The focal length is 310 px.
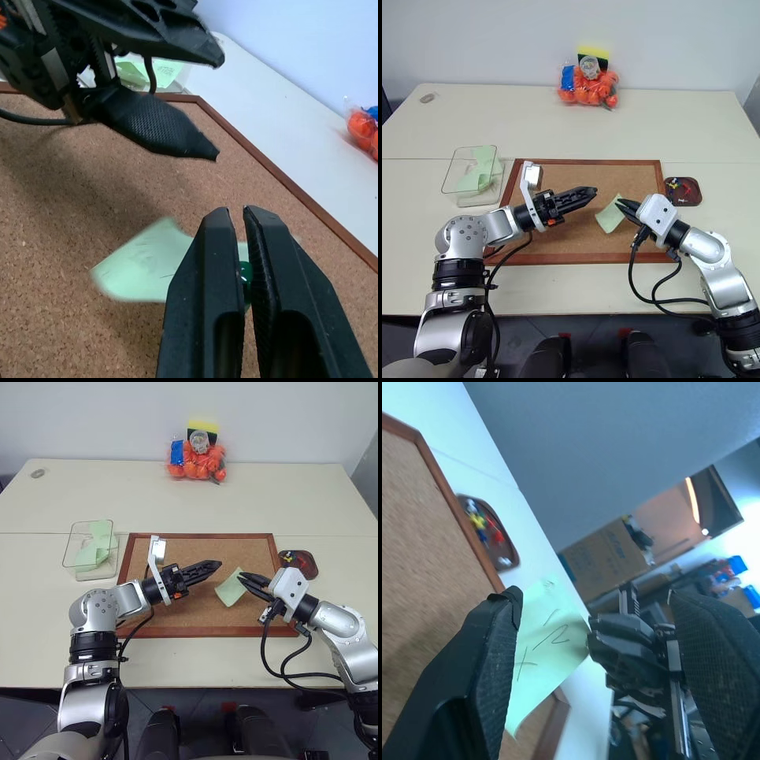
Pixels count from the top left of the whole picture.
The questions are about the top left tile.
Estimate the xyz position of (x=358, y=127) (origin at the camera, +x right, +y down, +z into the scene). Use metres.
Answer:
(0.287, -0.103, 0.508)

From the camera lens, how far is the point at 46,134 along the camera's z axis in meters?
0.246

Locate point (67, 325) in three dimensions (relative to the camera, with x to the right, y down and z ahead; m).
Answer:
(-0.055, 0.062, 0.143)

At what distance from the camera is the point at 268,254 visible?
0.069 meters

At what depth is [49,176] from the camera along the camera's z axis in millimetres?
212

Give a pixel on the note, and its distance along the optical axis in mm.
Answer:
(142,268), 178 mm

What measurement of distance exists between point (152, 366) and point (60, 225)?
94mm

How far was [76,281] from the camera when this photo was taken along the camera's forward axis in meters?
0.161

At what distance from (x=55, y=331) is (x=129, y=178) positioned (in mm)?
122

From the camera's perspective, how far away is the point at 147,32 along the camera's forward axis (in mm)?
112

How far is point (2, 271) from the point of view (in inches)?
6.02

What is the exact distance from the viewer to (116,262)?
176 millimetres

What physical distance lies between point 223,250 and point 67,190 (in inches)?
6.42

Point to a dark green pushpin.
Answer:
[242,273]

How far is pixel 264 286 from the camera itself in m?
0.065

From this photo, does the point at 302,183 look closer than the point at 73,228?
No

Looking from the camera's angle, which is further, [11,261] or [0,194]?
[0,194]

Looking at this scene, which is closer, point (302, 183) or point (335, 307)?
point (335, 307)

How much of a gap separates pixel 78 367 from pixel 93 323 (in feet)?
0.065
